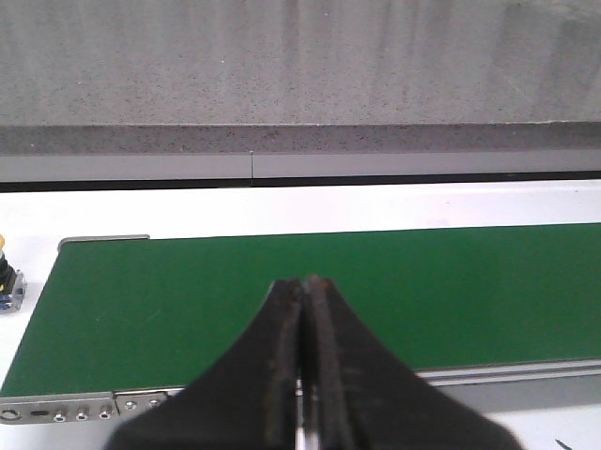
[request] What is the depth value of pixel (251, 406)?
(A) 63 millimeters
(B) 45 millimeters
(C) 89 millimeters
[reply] (A) 63 millimeters
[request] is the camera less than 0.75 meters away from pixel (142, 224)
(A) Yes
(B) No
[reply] (A) Yes
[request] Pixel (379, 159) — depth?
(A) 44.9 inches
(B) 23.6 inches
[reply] (B) 23.6 inches
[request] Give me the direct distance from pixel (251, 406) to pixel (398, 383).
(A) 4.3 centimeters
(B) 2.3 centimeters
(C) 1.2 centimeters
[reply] (B) 2.3 centimeters
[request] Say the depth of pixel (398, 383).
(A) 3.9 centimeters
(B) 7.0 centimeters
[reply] (B) 7.0 centimeters
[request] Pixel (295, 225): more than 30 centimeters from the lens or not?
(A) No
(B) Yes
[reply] (B) Yes
